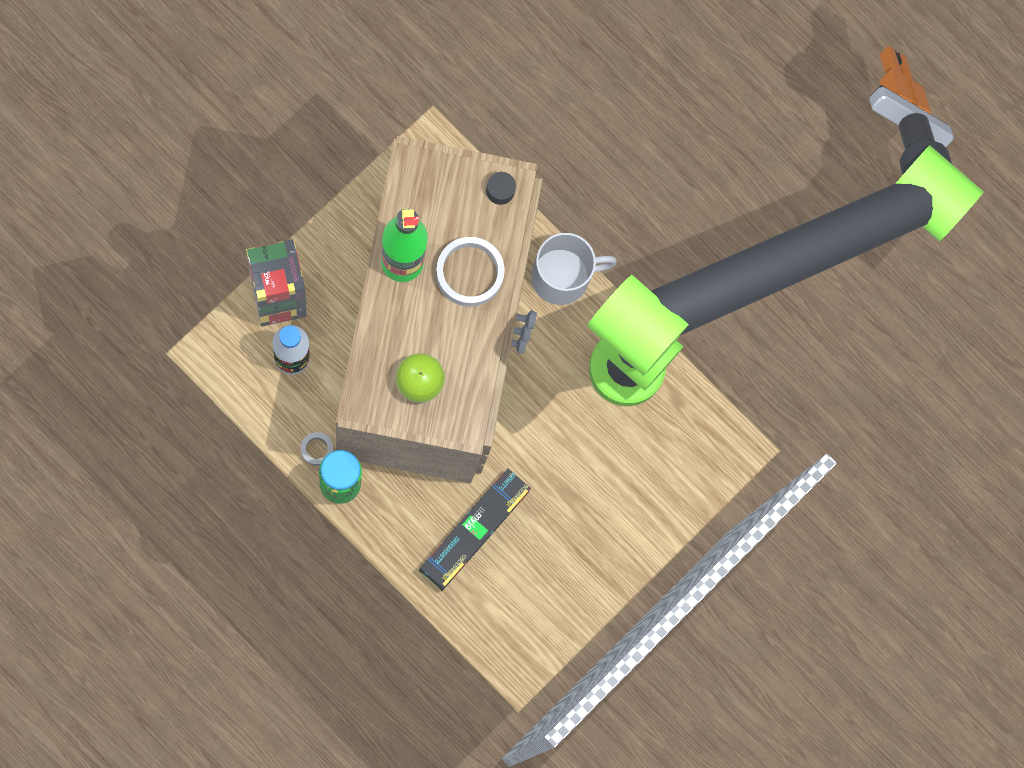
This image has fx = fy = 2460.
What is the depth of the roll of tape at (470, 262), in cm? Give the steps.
True size ≈ 9.7 cm
Opposite edges: (470, 237), (470, 306)
Apparent size = 306 - 237 = 69 px
Distance from the camera = focal length × true size / apparent size = 2460 × 9.7 / 69 = 345.8 cm
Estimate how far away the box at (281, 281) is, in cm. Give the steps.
True size ≈ 7.0 cm
Opposite edges: (253, 288), (302, 277)
Apparent size = √((302 - 253)² + (288 - 277)²) = 50 px
Distance from the camera = focal length × true size / apparent size = 2460 × 7.0 / 50 = 344.4 cm
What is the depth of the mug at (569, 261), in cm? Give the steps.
True size ≈ 10.4 cm
Opposite edges: (537, 292), (589, 244)
Apparent size = √((589 - 537)² + (292 - 244)²) = 71 px
Distance from the camera = focal length × true size / apparent size = 2460 × 10.4 / 71 = 360.3 cm
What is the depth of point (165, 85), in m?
4.50
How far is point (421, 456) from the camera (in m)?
3.47
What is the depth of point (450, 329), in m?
3.39
